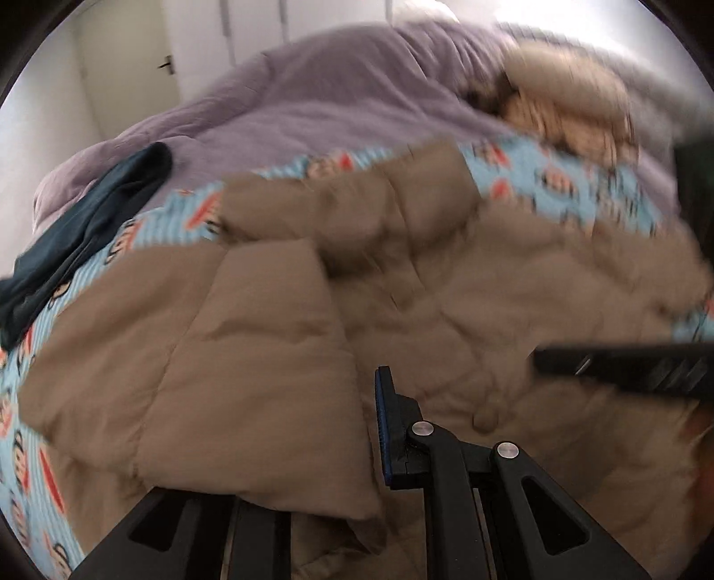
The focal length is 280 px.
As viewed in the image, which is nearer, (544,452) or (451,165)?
(544,452)

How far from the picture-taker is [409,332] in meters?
0.17

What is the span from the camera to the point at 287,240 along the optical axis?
17.6cm

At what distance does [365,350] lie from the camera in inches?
6.55

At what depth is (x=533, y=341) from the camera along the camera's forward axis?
16.6cm

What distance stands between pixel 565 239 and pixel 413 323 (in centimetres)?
20.7

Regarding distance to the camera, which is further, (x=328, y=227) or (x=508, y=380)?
(x=328, y=227)

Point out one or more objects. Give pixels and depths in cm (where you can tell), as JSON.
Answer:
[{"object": "lilac duvet", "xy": [335, 98], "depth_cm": 51.4}, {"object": "plush toy", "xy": [567, 107]}, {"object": "blue monkey-print blanket", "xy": [558, 179], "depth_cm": 32.8}, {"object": "large tan quilted jacket", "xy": [446, 286], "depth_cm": 20.0}, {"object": "white door", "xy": [130, 67]}]

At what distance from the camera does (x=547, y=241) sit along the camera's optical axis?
0.22 m

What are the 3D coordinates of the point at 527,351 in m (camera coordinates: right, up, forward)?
(0.116, -0.032, 0.163)

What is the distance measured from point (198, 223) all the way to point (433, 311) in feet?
0.84

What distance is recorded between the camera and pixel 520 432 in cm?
12.8

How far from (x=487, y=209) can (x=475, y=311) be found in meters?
0.11

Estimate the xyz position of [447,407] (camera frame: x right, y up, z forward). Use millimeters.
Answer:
(51, -59, 144)

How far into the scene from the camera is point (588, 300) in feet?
0.59

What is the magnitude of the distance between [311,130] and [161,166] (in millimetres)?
272

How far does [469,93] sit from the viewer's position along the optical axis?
0.49 meters
